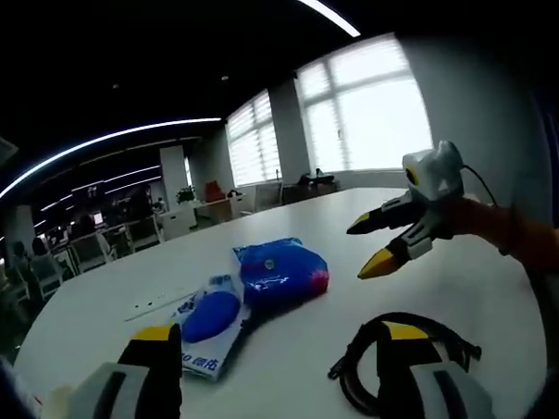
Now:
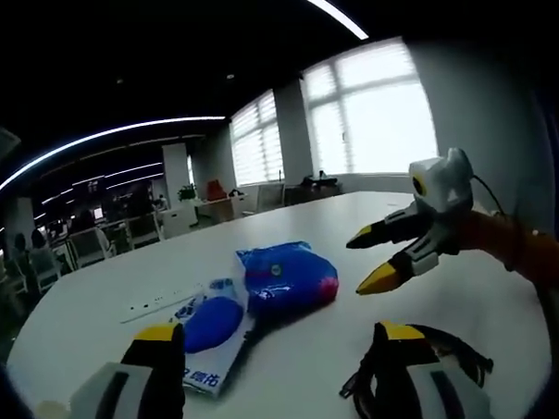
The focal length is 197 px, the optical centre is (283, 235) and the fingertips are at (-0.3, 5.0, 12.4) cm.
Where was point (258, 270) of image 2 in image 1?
[252, 264]
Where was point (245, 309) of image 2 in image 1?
[242, 301]
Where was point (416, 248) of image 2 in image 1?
[410, 234]
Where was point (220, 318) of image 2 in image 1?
[219, 311]
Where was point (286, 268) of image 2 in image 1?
[279, 262]
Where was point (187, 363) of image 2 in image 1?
[189, 351]
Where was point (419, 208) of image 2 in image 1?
[413, 196]
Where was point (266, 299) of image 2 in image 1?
[260, 290]
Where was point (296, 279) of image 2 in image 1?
[288, 272]
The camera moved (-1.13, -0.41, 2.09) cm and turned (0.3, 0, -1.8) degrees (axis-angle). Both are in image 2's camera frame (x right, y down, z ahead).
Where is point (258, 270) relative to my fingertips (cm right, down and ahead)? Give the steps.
In image 1: (252, 264)
Lens distortion: small
Without the rotation = (252, 264) rotated by (-0.3, 0, 1.8) degrees = (251, 264)
Parallax in x = 251 - 258 = -7 px, too small to triangulate
Depth ~ 25.2 cm
Right of the camera ~ -3.1 cm
Down from the camera ~ 4.6 cm
Offset = (right, down, depth) - fingertips = (-3.1, 4.6, 25.2) - (-0.3, 5.0, 12.4) = (-2.8, -0.4, 12.8) cm
Would the fingertips close on that exact spot? no
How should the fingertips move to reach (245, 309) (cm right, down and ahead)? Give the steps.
In image 1: (242, 301)
Lens distortion: small
Without the rotation = (242, 301) rotated by (-0.3, 0, 1.8) degrees = (240, 301)
Parallax in y = 301 - 309 = -8 px, too small to triangulate
Depth ~ 24.2 cm
Right of the camera ~ -4.9 cm
Down from the camera ~ 9.6 cm
Offset = (right, down, depth) - fingertips = (-4.9, 9.6, 24.2) - (-0.3, 5.0, 12.4) = (-4.6, 4.6, 11.8) cm
Would the fingertips close on that exact spot? no
